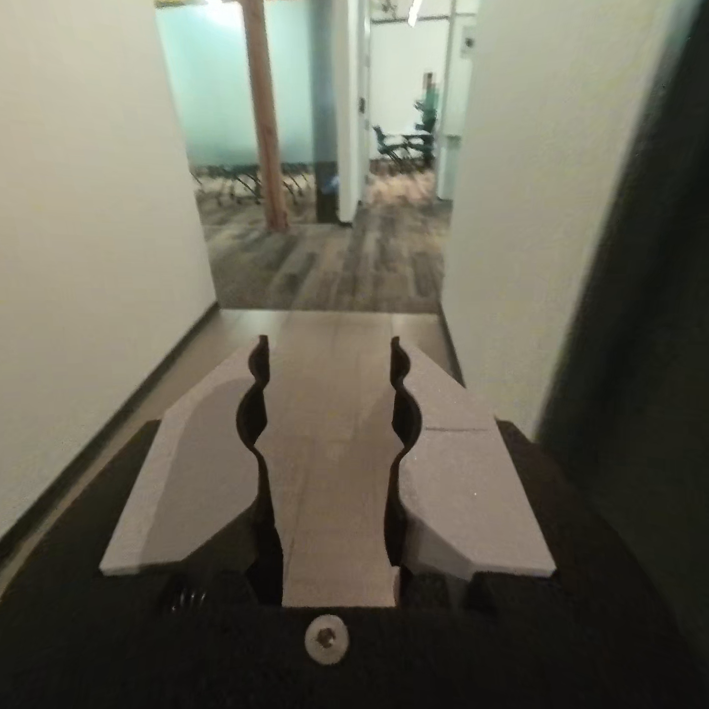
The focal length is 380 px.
### Estimate depth: the point at (679, 448).
Roughly 0.63 m.

### I need to know: is the point at (331, 234) nearer the camera than the point at (419, 308) is?
No.

### Give me the depth of the point at (191, 273).
The point at (191, 273) sits about 2.12 m away.

### From this vantage point, how far off is the point at (517, 621)?
Roughly 0.06 m.

### So how far is the point at (419, 308) from the point at (679, 448)?
~1.94 m

### dist the point at (132, 185) to the point at (331, 234)?
They're about 2.72 m apart.

